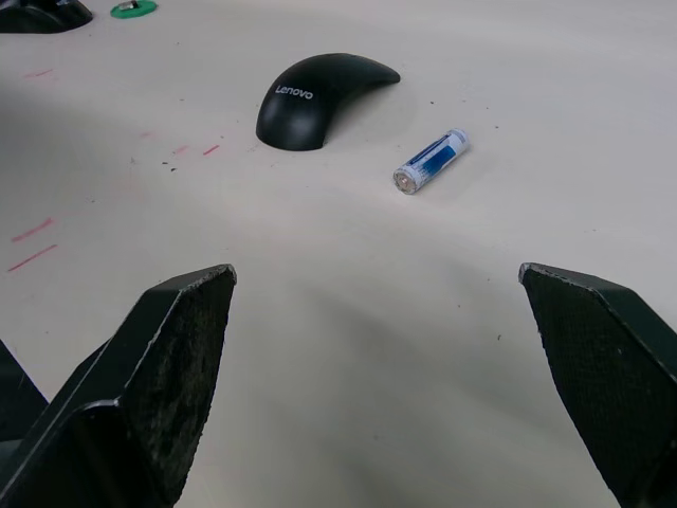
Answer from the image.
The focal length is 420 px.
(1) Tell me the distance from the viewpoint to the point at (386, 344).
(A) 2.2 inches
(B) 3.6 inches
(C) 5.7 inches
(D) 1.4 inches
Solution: (C) 5.7 inches
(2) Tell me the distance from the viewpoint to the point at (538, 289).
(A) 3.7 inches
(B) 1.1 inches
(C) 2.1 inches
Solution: (A) 3.7 inches
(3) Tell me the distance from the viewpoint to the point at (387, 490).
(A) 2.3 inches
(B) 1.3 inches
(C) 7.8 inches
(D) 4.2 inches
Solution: (D) 4.2 inches
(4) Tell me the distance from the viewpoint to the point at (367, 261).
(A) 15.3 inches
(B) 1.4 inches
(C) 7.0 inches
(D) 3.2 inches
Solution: (C) 7.0 inches
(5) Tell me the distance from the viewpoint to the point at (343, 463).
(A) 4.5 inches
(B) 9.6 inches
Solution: (A) 4.5 inches
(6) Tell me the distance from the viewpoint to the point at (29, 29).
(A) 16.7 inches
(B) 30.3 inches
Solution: (A) 16.7 inches
